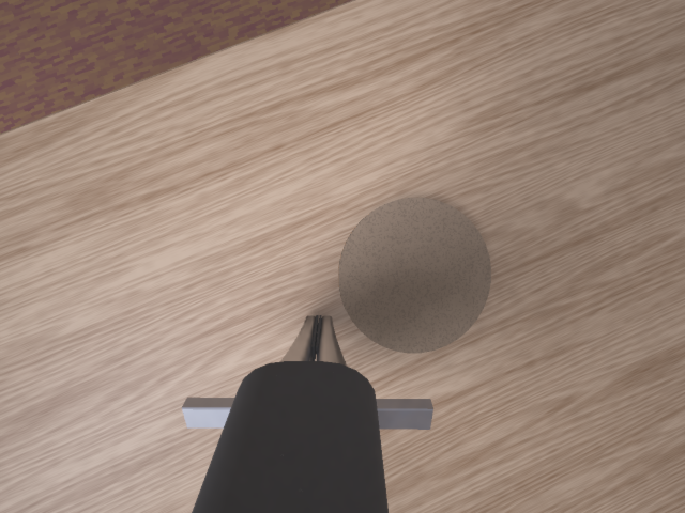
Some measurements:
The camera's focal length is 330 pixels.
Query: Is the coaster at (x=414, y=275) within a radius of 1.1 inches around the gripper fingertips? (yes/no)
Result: no
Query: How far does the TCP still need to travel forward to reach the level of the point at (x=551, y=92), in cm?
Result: approximately 6.6 centimetres
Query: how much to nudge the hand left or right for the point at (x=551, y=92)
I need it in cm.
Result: right by 13.9 centimetres
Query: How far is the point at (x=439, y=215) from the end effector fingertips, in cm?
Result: approximately 9.3 centimetres
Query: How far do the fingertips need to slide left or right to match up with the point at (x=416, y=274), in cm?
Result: right by 5.7 centimetres
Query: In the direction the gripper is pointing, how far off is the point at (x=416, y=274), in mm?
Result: approximately 14 millimetres
